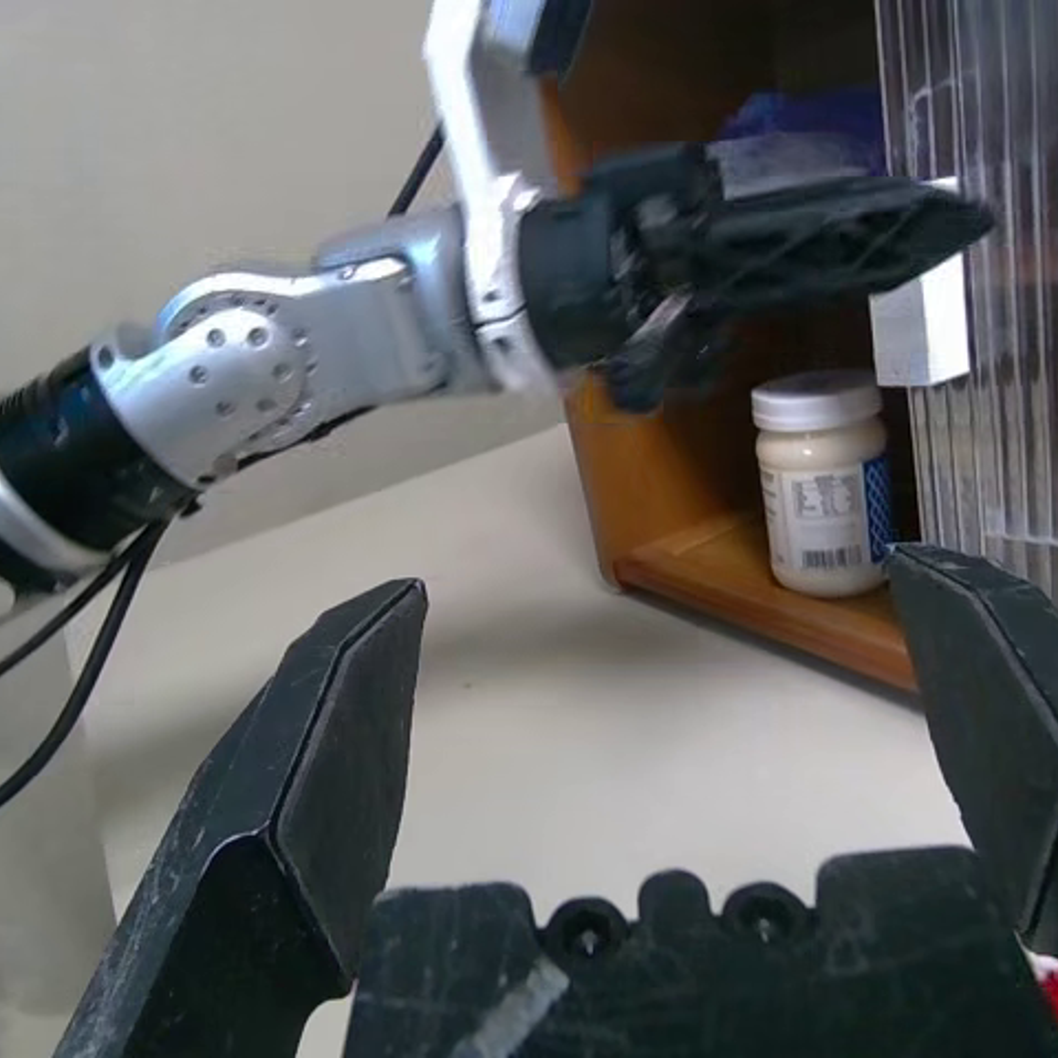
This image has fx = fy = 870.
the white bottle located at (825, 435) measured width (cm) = 5.4
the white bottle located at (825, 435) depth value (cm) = 37.6
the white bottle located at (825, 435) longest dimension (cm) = 10.1
